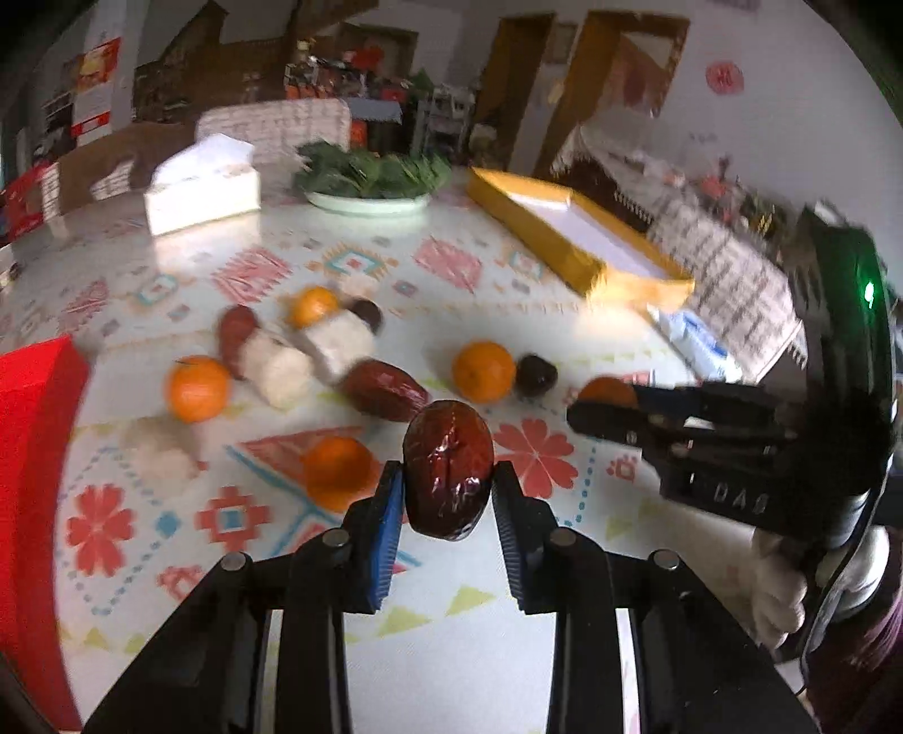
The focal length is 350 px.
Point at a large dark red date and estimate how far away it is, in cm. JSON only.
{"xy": [449, 467], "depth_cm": 10.7}
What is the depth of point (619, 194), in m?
1.29
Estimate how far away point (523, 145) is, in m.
2.51
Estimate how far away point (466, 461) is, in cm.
10.9
